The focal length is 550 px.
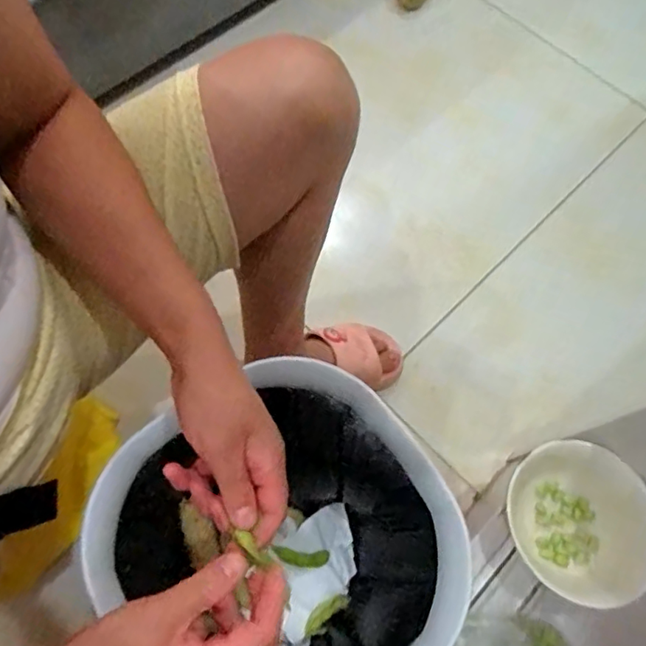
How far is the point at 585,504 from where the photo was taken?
609 millimetres

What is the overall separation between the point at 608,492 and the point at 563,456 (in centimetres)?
5.3

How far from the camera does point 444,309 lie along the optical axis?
87.4 centimetres

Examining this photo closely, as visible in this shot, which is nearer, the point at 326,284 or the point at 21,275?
the point at 21,275

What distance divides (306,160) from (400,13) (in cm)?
86.5

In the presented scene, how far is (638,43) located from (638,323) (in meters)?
0.629

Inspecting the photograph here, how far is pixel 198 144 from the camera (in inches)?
15.82

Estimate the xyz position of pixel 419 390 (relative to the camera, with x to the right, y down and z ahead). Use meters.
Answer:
(0.144, 0.102, 0.840)

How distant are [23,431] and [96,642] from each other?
15.1 centimetres

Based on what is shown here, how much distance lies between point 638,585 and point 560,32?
1033 mm

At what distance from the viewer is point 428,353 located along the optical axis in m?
0.865

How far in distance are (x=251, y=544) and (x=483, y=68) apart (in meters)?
1.034

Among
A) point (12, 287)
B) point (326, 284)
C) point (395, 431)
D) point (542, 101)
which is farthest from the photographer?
point (542, 101)

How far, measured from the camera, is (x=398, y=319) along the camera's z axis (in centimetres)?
87.0

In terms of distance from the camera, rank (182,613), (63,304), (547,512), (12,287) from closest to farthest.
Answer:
(182,613) < (12,287) < (63,304) < (547,512)

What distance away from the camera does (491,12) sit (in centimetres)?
114.6

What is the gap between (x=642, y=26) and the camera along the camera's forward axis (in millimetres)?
1190

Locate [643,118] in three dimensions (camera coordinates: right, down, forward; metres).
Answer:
(0.602, -0.386, 1.065)

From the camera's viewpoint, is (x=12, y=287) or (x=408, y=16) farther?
(x=408, y=16)

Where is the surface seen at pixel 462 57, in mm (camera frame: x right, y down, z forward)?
(273, -524, 1091)

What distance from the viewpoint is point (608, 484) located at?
23.55 inches

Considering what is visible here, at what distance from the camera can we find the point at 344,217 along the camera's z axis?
894 mm
